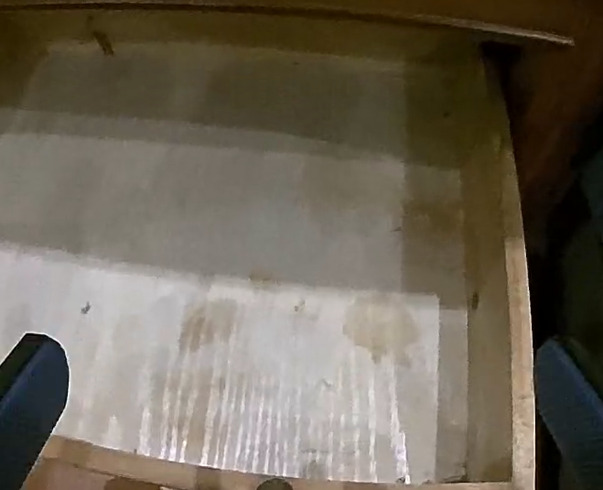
> What's the extra depth of the spot at (553, 47) beyond the spot at (13, 390) (cm)? Leave out the unit.
13.4
> Which lies at a shorter distance from the camera: the spot at (272, 160) or the spot at (573, 87)?
spot at (573, 87)
> What's the distance from my viewpoint to the spot at (76, 424) (cm)? Leave out the unit.
27.1
> How much distance separates the camera from the spot at (123, 291) (cm)? Leave out the unit.
30.5
> Distance between the spot at (76, 424) and the spot at (573, 87) please
[cm] Leave out the unit.
29.6
> Please report the distance between the lens and the spot at (325, 230). [cm] Leave out the unit.
32.3
> How distant is the spot at (553, 47) from the spot at (13, 390) (cm)? Leave out the unit.
23.7
> Based on this photo, what's the distance between the spot at (123, 291) and the spot at (325, 230) (cm)? Leave out the unit.
11.9
